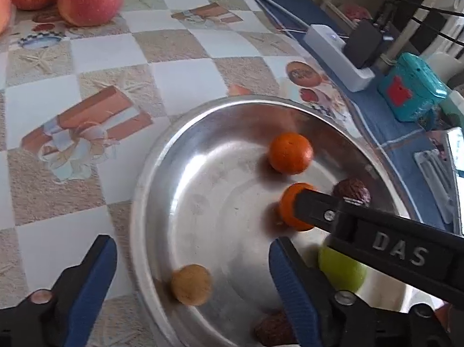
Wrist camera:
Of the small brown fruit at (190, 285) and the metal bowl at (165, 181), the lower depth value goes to the small brown fruit.
